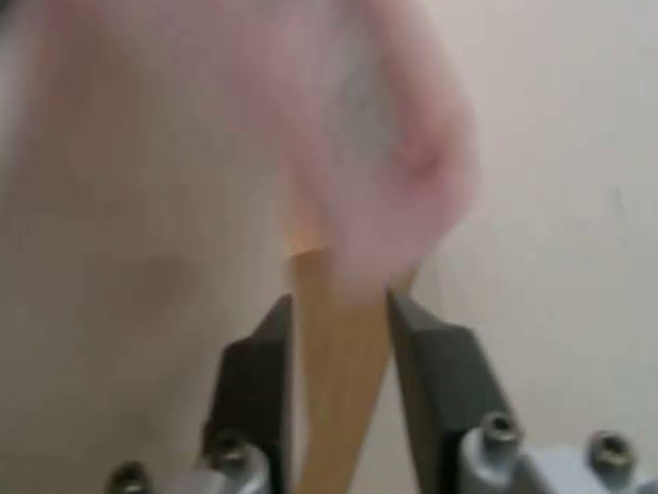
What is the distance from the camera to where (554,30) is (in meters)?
0.581

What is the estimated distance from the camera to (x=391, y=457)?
69.9 centimetres

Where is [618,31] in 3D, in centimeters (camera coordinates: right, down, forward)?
(29.3, -16.3, 55.3)

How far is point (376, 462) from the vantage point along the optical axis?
0.711 m

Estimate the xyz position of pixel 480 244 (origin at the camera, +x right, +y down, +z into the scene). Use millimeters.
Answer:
(177, -1, 628)

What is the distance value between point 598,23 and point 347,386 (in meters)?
0.390

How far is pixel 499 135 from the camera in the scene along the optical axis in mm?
612

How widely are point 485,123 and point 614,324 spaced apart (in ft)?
0.703

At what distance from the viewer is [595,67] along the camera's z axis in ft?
1.852

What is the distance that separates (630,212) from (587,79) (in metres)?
0.113

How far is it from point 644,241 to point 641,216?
0.019 meters

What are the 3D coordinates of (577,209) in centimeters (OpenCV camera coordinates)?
(26.6, -3.0, 57.9)

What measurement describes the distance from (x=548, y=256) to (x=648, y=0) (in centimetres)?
21.1

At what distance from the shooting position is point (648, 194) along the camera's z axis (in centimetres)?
54.7

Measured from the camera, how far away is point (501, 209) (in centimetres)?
61.5

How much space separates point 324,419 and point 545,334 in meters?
0.259

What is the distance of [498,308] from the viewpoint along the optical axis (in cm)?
62.3

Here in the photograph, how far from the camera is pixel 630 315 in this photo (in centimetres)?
56.0
